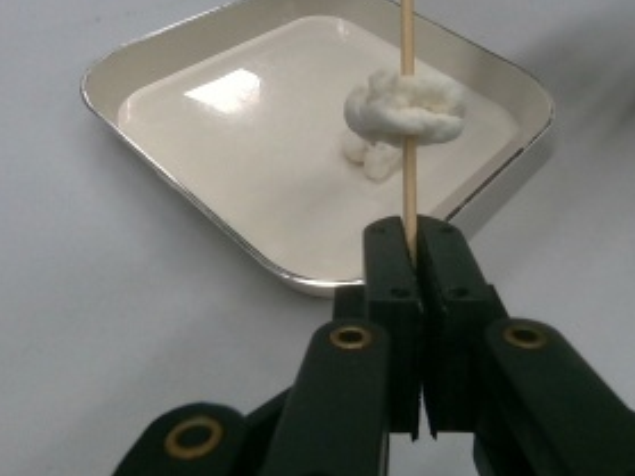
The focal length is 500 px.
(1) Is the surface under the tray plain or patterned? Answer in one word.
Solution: Plain
(2) Compute the depth of the shallow silver tray seen at (237,137) in camera coordinates. Answer in centimetres. Roughly is fine. Tell me briefly.
Solution: About 20 centimetres.
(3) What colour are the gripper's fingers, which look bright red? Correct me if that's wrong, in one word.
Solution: Black
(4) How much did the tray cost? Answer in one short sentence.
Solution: The photo doesn't show what the tray cost, so I can't tell.
(5) Is the spot at pixel (367,158) out past 50 centimetres from the camera?
Solution: no
